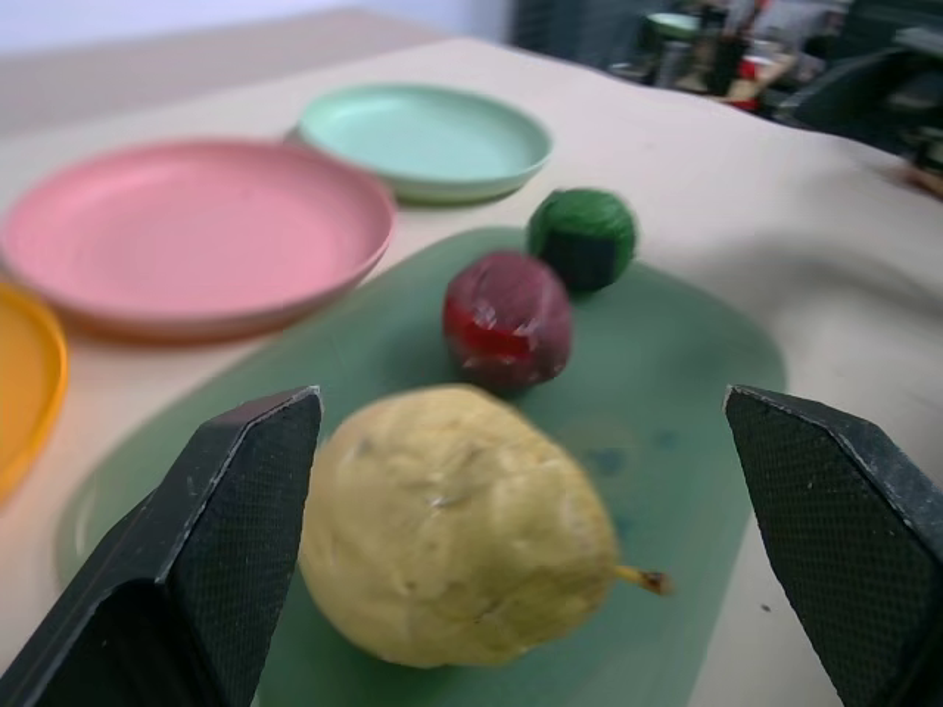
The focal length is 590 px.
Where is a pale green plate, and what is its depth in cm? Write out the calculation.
Position in the image: (439, 143)
Edges: (299, 122), (545, 163)
Span in pixels = sqrt((545 - 299)**2 + (163 - 122)**2) = 249 px
True span ~ 18.5 cm
Depth = focal length * true span / span in pixels = 590 * 18.5 / 249 = 43.8 cm
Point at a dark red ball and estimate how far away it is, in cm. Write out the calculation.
Position in the image: (506, 312)
Edges: (495, 252), (518, 387)
Span in pixels = sqrt((518 - 495)**2 + (387 - 252)**2) = 137 px
True span ~ 5.7 cm
Depth = focal length * true span / span in pixels = 590 * 5.7 / 137 = 24.5 cm
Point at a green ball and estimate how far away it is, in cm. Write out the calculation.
Position in the image: (581, 231)
Edges: (546, 198), (623, 270)
Span in pixels = sqrt((623 - 546)**2 + (270 - 198)**2) = 105 px
True span ~ 5.6 cm
Depth = focal length * true span / span in pixels = 590 * 5.6 / 105 = 31.5 cm
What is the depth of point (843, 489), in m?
0.07
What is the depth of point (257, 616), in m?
0.07
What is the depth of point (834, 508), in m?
0.07
